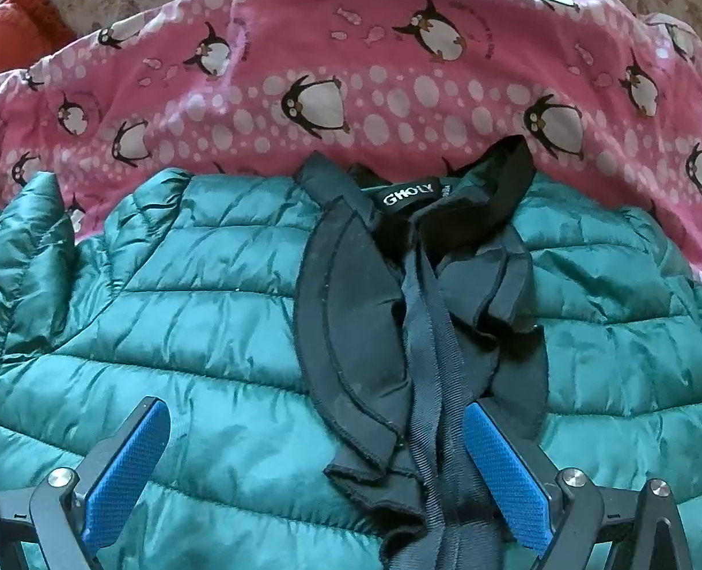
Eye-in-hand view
what is distance of the pink penguin blanket at [365, 64] to the camera
Not visible? Then just say "missing". Approx. 23.5 centimetres.
Quick one: the dark green quilted puffer jacket at [204, 329] nearer the lens than point [261, 120]? (Y/N)
Not visible? Then just say "missing". Y.
How distant is point [418, 487] from point [442, 23]? Approx. 28.9 centimetres.
